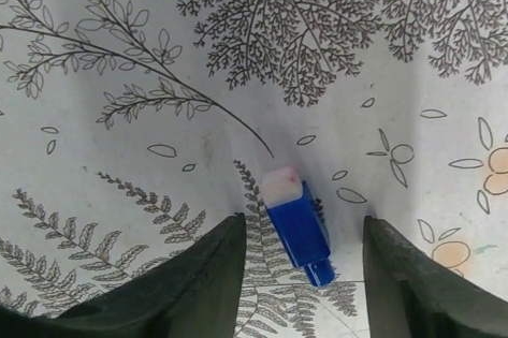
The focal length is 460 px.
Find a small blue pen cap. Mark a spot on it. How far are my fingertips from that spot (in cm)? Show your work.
Where the fingertips would meet: pixel (305, 229), depth ≈ 14.9 cm
Small blue pen cap: pixel (302, 233), depth ≈ 14.6 cm
Forward = object depth - fingertip depth = 14.6 - 14.9 = -0.3 cm
Right of the fingertips ≈ -0.1 cm
Down from the fingertips ≈ 0.1 cm
Distance = √(forward² + right² + down²) = √((-0.3)² + (-0.1)² + 0.1²) = 0.3 cm
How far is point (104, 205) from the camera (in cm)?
14.7
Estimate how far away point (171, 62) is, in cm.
12.9
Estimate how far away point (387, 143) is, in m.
0.14
